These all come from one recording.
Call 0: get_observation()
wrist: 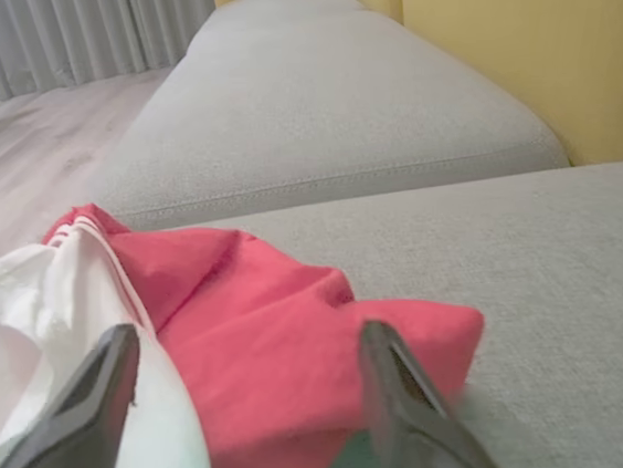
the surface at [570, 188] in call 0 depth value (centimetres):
38.8
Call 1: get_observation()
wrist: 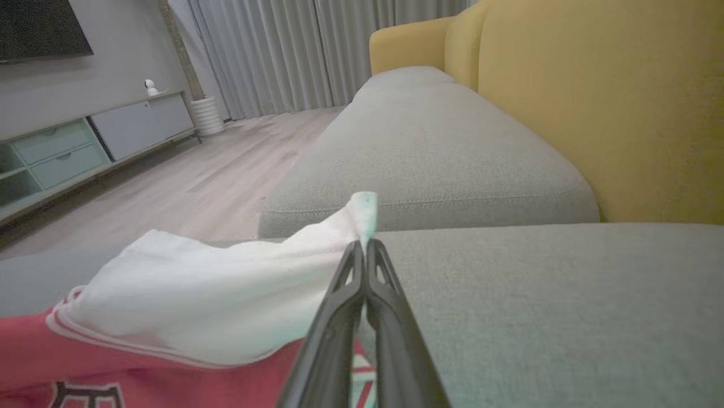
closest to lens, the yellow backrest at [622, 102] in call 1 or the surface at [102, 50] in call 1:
yellow backrest at [622, 102] in call 1
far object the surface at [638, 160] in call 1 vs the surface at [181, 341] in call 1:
surface at [638, 160] in call 1
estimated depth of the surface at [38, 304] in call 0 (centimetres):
14.9
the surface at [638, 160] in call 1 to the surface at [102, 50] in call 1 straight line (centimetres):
324.1
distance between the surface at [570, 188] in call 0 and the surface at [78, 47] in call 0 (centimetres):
366.2
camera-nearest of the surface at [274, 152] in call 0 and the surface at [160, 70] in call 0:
surface at [274, 152] in call 0
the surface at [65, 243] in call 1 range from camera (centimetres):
126.8
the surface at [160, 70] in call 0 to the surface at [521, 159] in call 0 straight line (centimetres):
320.7
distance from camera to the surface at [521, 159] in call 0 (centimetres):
58.4
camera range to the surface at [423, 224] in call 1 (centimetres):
41.5
